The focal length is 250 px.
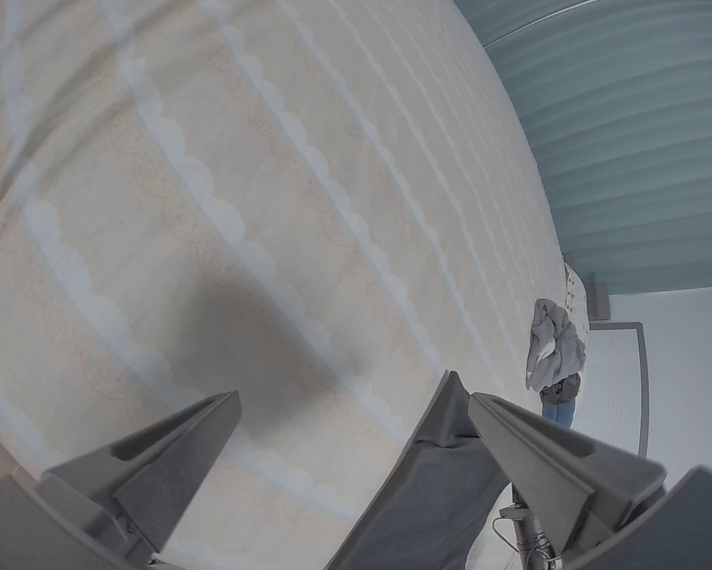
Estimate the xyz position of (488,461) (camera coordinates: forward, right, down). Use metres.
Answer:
(0.286, 0.188, 0.251)

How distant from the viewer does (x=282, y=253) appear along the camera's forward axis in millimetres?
144

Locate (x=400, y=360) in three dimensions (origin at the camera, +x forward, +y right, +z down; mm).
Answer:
(204, 37, 64)

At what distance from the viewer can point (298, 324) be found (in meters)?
0.148

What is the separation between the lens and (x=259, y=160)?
0.136 metres

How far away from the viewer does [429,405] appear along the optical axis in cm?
22.8

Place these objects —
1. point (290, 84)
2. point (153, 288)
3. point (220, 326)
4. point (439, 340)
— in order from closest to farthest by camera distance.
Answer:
point (153, 288) < point (220, 326) < point (290, 84) < point (439, 340)

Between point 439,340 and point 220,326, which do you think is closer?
point 220,326

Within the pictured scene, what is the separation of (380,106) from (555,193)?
1534mm

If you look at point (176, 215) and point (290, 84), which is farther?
point (290, 84)

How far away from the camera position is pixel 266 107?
13.9 centimetres

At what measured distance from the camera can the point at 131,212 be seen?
0.297 ft

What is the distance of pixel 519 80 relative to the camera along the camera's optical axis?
0.906 meters

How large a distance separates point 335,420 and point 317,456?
2.8cm

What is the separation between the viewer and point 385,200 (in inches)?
8.04

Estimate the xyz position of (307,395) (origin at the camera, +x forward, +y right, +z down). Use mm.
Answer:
(147, -30, 69)

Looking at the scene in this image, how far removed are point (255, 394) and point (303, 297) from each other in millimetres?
63

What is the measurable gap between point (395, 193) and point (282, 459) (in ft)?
0.727

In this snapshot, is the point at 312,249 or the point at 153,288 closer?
the point at 153,288

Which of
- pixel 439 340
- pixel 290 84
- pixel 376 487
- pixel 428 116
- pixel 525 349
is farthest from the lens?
pixel 525 349

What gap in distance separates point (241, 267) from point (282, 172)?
6.7cm

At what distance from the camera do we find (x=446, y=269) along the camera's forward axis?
25.8 cm

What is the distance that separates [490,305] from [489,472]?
0.830 feet
